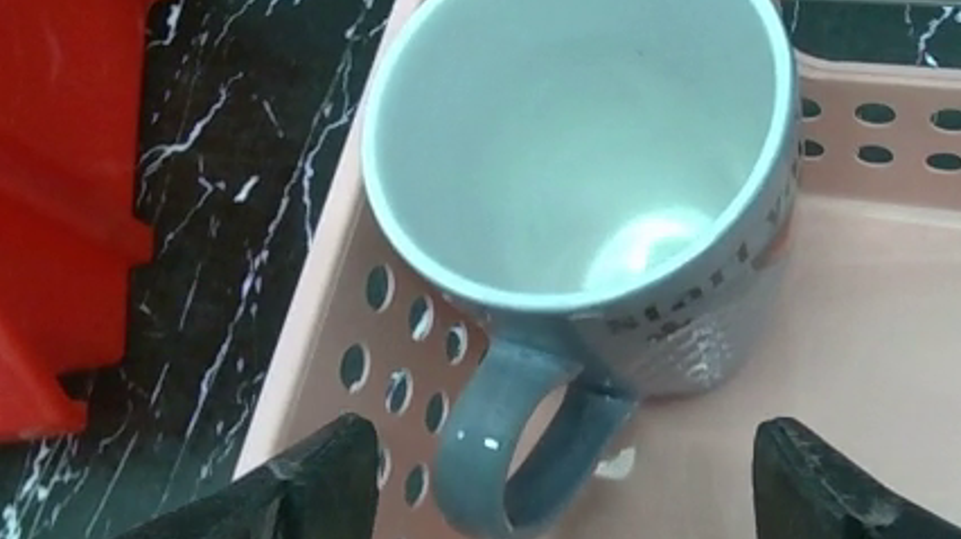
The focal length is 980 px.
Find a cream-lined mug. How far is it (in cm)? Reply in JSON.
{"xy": [578, 100], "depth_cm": 17.3}
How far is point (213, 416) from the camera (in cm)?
25.5
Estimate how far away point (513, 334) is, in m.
0.152
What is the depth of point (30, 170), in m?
0.227
